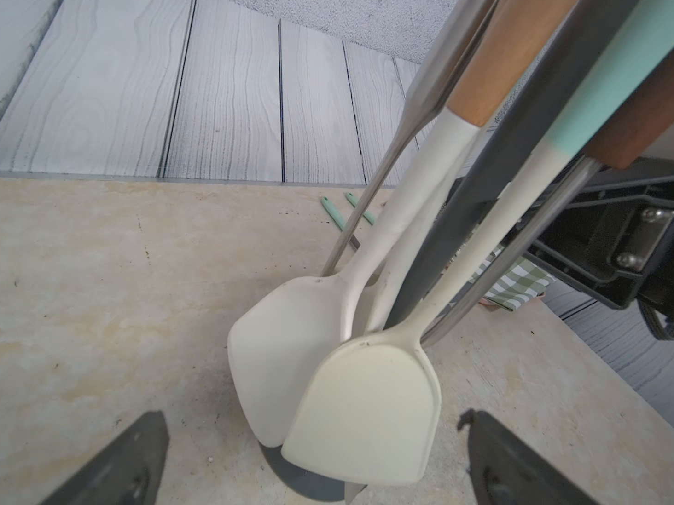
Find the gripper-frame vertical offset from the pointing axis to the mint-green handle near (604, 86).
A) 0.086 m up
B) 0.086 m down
A
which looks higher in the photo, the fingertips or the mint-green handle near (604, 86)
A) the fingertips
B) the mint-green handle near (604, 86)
B
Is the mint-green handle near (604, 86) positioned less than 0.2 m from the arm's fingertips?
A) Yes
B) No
A
